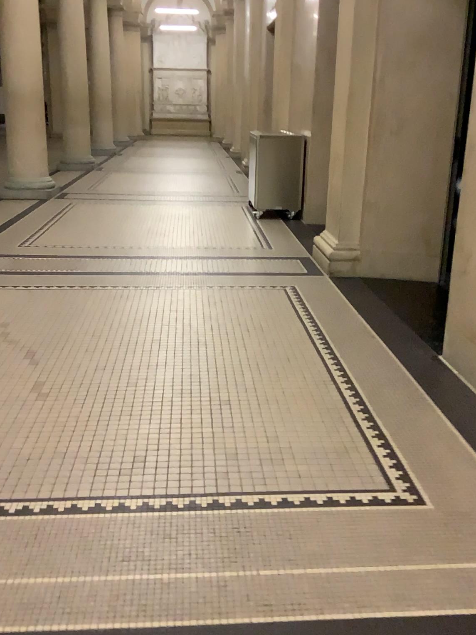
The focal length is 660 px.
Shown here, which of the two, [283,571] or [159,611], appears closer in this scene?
[159,611]

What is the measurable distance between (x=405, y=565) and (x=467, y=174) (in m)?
2.00

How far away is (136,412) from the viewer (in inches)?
114

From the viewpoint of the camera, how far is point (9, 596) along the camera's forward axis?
1844 mm

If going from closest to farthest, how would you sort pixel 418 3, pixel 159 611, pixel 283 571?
1. pixel 159 611
2. pixel 283 571
3. pixel 418 3

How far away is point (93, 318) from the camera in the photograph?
410 centimetres

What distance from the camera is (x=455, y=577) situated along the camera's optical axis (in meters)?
1.94

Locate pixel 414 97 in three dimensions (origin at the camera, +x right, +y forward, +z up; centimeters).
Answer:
(133, 486, 165)

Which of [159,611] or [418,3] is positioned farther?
[418,3]

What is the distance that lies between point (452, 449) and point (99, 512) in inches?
54.3

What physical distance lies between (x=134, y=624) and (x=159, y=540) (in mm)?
345

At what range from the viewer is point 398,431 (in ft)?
9.14

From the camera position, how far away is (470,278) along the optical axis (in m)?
3.25

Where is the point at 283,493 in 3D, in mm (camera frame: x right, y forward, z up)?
(160, 2337, -613)

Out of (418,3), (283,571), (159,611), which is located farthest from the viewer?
(418,3)

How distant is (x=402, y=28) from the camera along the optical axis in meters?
4.74

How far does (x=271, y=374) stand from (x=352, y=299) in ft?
4.96

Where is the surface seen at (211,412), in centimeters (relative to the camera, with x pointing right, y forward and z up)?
(-11, 292, -42)

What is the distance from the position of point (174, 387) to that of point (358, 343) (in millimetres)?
1190

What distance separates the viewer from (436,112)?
4.89 m

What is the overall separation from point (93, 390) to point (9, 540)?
1.10 metres

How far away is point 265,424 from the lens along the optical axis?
2.83m
